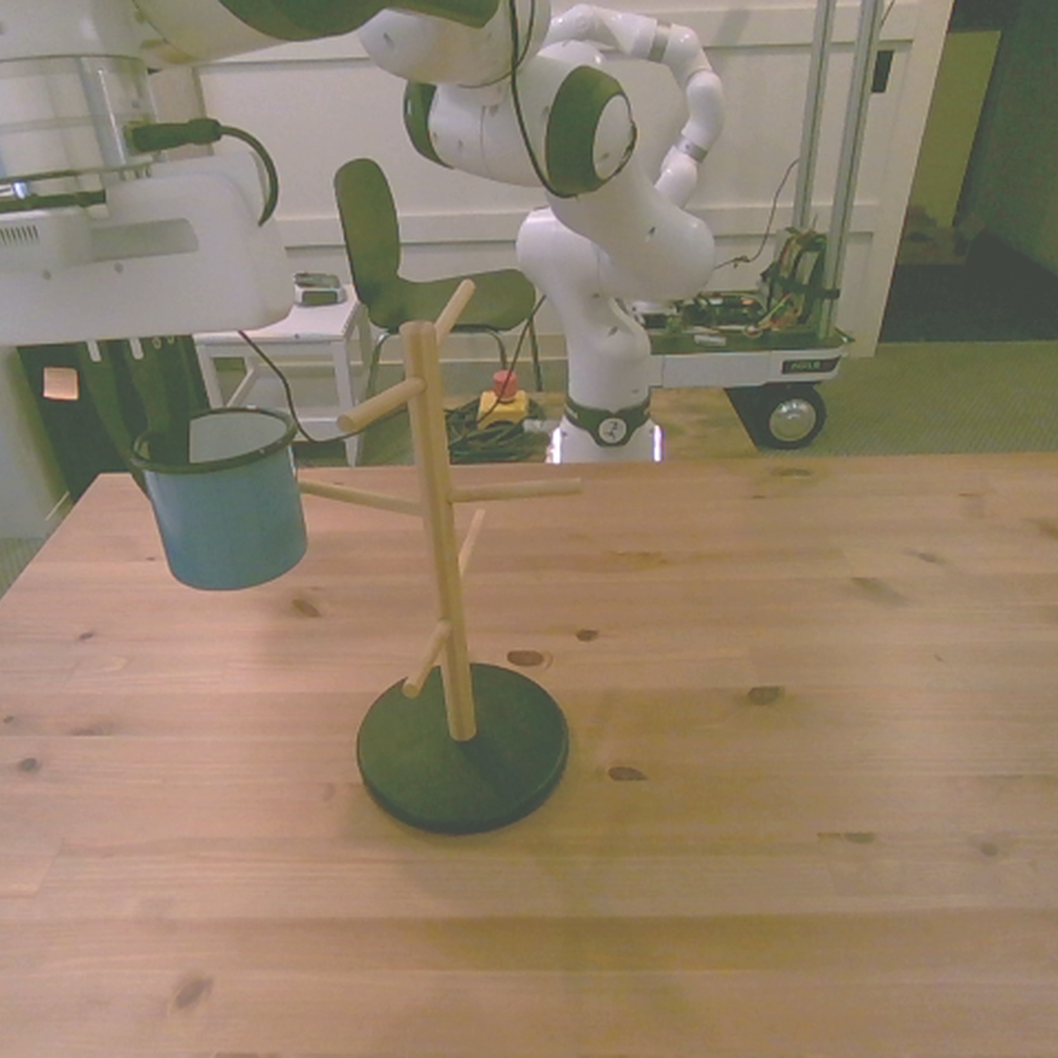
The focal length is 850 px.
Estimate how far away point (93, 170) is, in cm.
40.0
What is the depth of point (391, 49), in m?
0.597
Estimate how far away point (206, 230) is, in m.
0.396
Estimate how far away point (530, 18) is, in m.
0.667
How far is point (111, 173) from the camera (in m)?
0.401
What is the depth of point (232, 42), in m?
0.432
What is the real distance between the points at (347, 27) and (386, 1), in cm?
3.4
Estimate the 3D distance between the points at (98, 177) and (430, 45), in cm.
27.9
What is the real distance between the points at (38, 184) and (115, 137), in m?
0.043
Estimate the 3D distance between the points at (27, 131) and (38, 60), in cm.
2.9
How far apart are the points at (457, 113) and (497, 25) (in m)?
0.122
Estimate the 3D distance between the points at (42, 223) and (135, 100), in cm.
7.8
